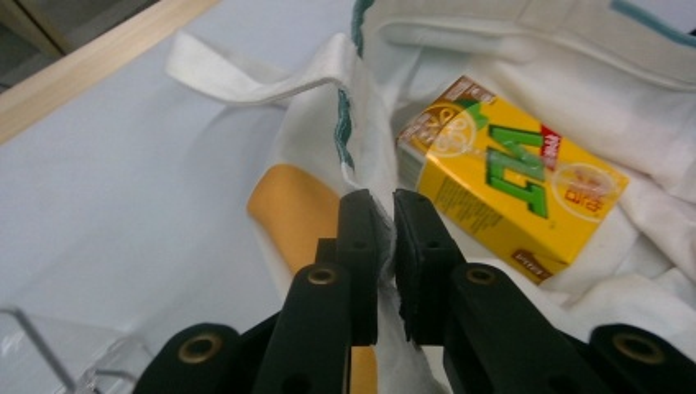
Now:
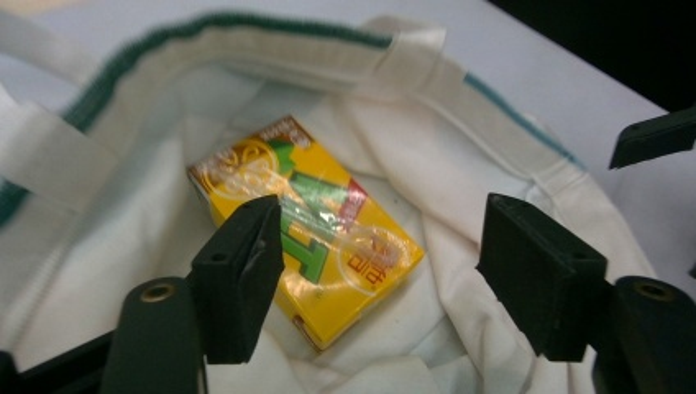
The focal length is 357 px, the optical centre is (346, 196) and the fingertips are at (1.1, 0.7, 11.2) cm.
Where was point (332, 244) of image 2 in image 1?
[545, 183]
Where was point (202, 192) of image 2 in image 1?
[415, 156]
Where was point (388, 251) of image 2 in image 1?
[596, 183]
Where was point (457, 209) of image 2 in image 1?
[624, 147]
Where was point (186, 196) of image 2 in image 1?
[397, 166]
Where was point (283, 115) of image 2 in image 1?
[458, 77]
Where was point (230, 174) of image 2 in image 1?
[436, 135]
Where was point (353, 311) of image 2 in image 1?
[585, 236]
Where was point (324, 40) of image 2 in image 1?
out of view
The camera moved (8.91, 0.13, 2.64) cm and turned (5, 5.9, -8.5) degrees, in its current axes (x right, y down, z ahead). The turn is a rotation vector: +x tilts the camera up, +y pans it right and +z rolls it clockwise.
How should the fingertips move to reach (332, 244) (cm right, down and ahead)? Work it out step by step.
Match in image 1: (545, 183)
Lens distortion: small
With the camera's turn undone = (545, 183) rotated by (-5, -5.9, 8.5) degrees = (498, 240)
Parallax in x = 498 - 332 = 166 px
Pixels from centre = 498 - 346 = 152 px
Depth = (focal length × move right - pixels from centre × move ahead) / parallax = (357 × 8.91 - 152 × 2.64) / 166 = (3180.87 - 401.28) / 166 = 2779.59 / 166 = 16.7 cm
Right of the camera = (x - centre x) × depth / focal length = (332 - 346) × 16.7 / 357 = -0.7 cm
Down from the camera = (y - centre y) × depth / focal length = (244 - 196) × 16.7 / 357 = 2.2 cm
Offset = (right, down, depth) - fingertips = (-0.7, 2.2, 16.7) - (1.1, 0.7, 11.2) = (-1.8, 1.5, 5.5) cm
Is that point where the fingertips would close? no
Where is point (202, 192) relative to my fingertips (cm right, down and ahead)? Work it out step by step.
Match in image 1: (415, 156)
Lens distortion: small
With the camera's turn undone = (415, 156) rotated by (-5, -5.9, 8.5) degrees = (380, 195)
Parallax in x = 380 - 202 = 178 px
Pixels from centre = 380 - 346 = 34 px
Depth = (focal length × move right - pixels from centre × move ahead) / parallax = (357 × 8.91 - 34 × 2.64) / 178 = (3180.87 - 89.76) / 178 = 3091.11 / 178 = 17.4 cm
Right of the camera = (x - centre x) × depth / focal length = (202 - 346) × 17.4 / 357 = -7.0 cm
Down from the camera = (y - centre y) × depth / focal length = (192 - 196) × 17.4 / 357 = -0.2 cm
Offset = (right, down, depth) - fingertips = (-7.0, -0.2, 17.4) - (1.1, 0.7, 11.2) = (-8.1, -0.9, 6.2) cm
Is that point where the fingertips would close? no
